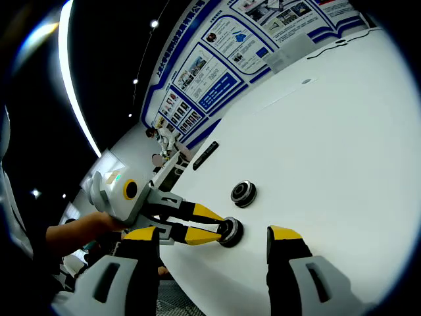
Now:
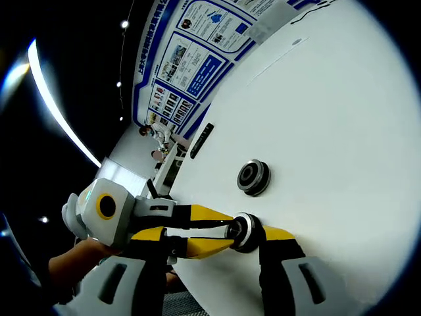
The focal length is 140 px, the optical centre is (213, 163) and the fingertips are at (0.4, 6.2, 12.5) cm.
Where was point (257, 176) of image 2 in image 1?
[246, 192]
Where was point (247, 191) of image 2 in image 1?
[236, 202]
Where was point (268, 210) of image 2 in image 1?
[250, 218]
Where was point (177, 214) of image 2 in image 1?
[182, 208]
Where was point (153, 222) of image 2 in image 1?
[162, 210]
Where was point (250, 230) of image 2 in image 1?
[233, 230]
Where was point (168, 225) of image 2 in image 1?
[173, 215]
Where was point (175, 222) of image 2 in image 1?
[180, 213]
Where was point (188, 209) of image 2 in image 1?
[192, 206]
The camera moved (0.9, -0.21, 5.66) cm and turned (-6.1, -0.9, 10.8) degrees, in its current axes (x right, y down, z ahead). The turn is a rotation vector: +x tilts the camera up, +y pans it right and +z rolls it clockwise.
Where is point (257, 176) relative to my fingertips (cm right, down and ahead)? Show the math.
In image 1: (246, 192)
Lens distortion: small
Corrected for the turn = (246, 192) rotated by (6.1, 0.9, -10.8) degrees = (251, 170)
Parallax in x = 251 - 257 = -6 px, too small to triangulate
Depth ≈ 15.0 cm
Right of the camera ≈ 4.9 cm
Down from the camera ≈ 1.4 cm
From the fingertips = (right, down, depth) - fingertips = (4.9, 1.4, 15.0) - (0.4, 6.2, 12.5) = (4.5, -4.8, 2.5) cm
Would the fingertips close on that exact spot? no
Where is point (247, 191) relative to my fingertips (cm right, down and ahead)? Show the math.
In image 1: (236, 202)
Lens distortion: too large to triangulate
Depth ≈ 16.0 cm
Right of the camera ≈ 4.0 cm
Down from the camera ≈ 3.3 cm
From the fingertips = (right, down, depth) - fingertips = (4.0, 3.3, 16.0) - (0.4, 6.2, 12.5) = (3.6, -2.9, 3.5) cm
Would the fingertips close on that exact spot? no
